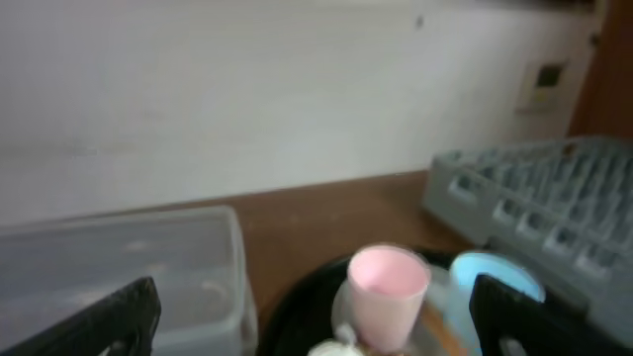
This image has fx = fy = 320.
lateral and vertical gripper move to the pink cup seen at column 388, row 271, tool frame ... Right: 8 centimeters, down: 17 centimeters.
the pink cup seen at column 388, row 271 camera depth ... 34 centimeters.
